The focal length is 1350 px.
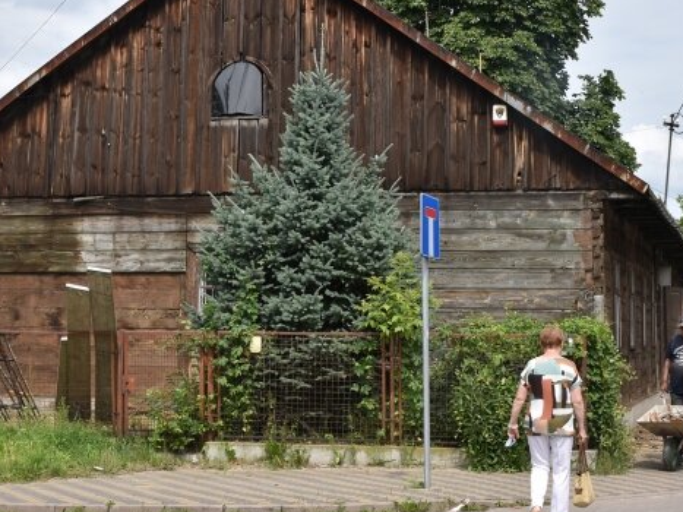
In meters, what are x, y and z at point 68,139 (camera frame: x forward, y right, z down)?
(21.04, -4.27, -1.81)

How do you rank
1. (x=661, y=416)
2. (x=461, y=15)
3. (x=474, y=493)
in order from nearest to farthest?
(x=474, y=493), (x=661, y=416), (x=461, y=15)

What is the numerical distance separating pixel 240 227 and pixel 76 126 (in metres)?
5.96

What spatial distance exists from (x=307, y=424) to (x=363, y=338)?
3.90 ft

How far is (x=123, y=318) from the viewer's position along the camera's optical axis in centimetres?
2080

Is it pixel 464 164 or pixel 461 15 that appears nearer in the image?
pixel 464 164

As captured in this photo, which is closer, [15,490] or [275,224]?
[15,490]

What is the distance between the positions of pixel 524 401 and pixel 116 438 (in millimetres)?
6321

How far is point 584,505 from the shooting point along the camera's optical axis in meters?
10.9

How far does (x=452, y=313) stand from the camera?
2005cm

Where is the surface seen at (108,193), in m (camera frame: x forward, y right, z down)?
(20.86, -3.59, -0.96)

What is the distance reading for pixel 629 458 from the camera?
1555 centimetres

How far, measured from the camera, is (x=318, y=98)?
17017 mm

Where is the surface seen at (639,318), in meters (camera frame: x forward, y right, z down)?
(27.10, 5.94, 1.23)

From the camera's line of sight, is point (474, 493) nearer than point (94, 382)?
Yes

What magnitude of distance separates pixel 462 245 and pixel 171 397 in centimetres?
606

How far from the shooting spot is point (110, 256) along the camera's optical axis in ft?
68.8

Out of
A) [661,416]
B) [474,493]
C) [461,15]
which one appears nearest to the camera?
[474,493]

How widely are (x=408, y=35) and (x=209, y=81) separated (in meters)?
3.15

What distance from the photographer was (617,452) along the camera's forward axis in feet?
49.0

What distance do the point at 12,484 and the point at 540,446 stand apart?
551cm

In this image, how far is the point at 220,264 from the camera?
52.6 feet

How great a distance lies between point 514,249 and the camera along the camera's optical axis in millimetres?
19821
